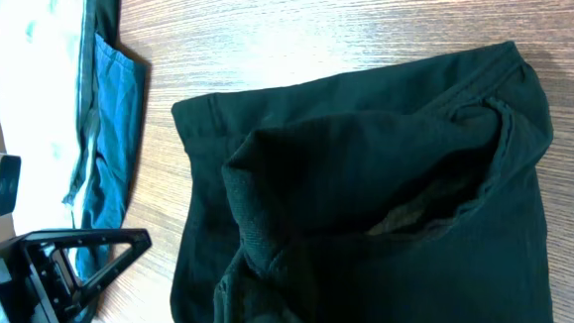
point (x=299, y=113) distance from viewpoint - 249 millimetres
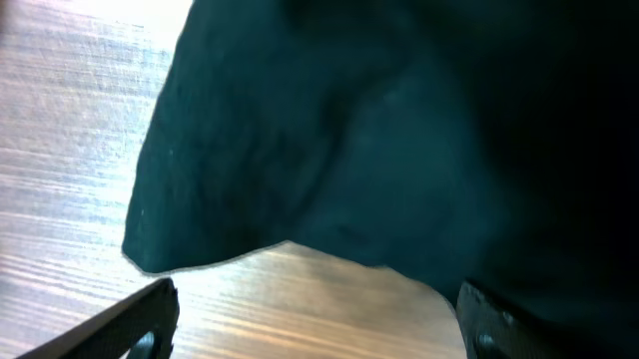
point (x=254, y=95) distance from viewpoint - 117 millimetres
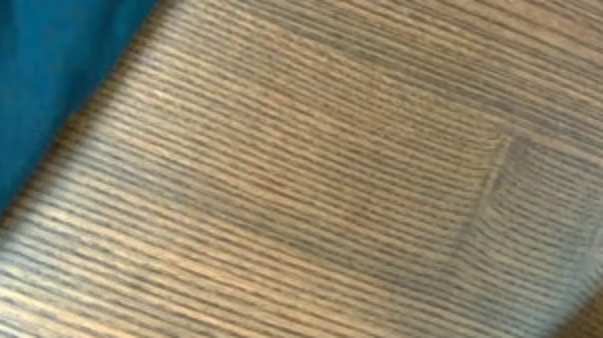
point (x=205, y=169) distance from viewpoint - 166 millimetres
